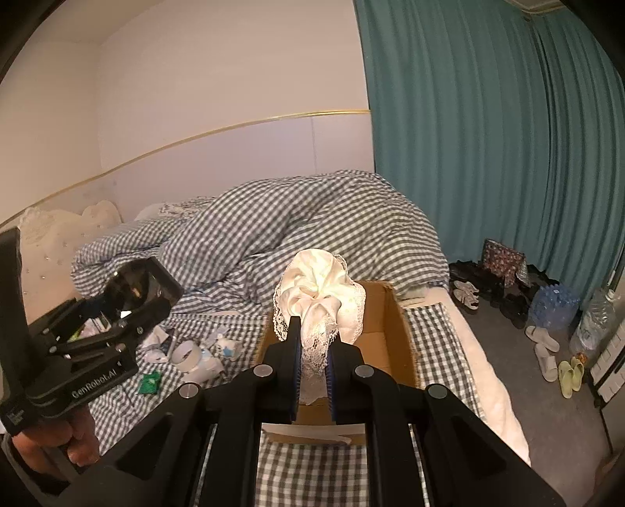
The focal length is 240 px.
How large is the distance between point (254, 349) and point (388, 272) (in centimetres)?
36.7

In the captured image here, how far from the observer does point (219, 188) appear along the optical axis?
1.383 meters

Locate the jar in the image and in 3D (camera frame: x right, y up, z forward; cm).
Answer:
(137, 288), at (-14.0, -2.2, 15.5)

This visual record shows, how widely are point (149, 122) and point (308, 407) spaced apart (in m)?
1.842

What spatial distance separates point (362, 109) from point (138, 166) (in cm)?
155.7

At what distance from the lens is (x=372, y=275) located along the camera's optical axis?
0.575 m

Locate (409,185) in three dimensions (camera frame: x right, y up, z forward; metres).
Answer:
(0.597, 0.474, 1.353)

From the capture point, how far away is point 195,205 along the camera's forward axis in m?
1.006

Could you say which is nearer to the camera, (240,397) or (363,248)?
(240,397)

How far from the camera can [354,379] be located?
0.254ft

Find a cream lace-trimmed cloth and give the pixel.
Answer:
(316,292)

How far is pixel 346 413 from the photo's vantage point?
0.222 feet

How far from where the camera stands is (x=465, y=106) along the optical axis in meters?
1.058

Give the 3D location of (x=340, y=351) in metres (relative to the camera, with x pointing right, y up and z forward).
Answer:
(0.012, -0.038, 0.097)

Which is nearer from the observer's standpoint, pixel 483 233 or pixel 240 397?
pixel 240 397

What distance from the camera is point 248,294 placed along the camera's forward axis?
62.9 cm

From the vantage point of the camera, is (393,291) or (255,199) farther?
(255,199)

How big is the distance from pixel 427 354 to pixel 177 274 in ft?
2.201

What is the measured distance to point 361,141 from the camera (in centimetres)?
121.0

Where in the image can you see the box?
[387,335]

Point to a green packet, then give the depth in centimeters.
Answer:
[150,384], 40.6 centimeters
